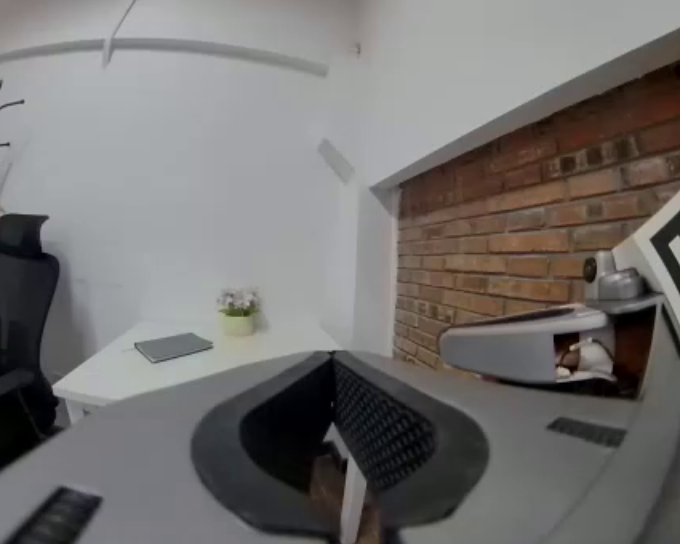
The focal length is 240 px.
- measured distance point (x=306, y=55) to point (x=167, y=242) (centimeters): 128.3
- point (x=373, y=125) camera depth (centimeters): 103.4
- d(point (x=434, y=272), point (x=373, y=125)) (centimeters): 75.3
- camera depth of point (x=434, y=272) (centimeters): 91.2
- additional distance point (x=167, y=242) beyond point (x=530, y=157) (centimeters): 42.0
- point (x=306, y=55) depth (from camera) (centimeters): 104.7
